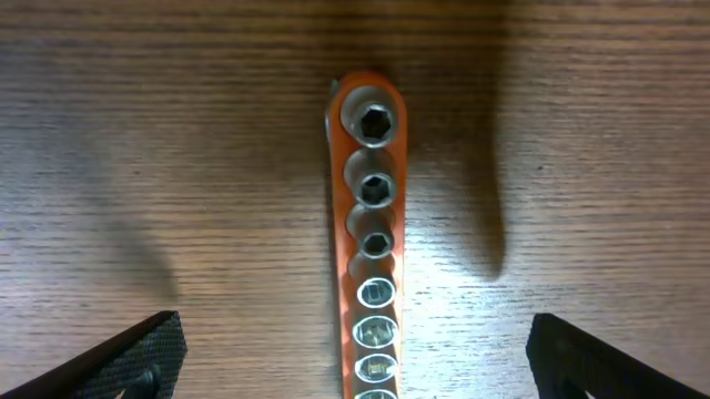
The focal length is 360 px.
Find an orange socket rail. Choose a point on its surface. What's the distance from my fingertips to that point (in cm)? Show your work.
Where the fingertips would meet: at (351, 330), depth ≈ 9.5 cm
Orange socket rail: at (366, 111), depth ≈ 6.8 cm
Forward = object depth - fingertip depth = 6.8 - 9.5 = -2.7 cm
Right of the fingertips ≈ 0.3 cm
Down from the fingertips ≈ -5.1 cm
Total distance = √(forward² + right² + down²) = √((-2.7)² + 0.3² + (-5.1)²) = 5.8 cm
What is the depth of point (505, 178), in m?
0.094
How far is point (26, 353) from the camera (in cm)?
11.1
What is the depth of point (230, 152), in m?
0.087
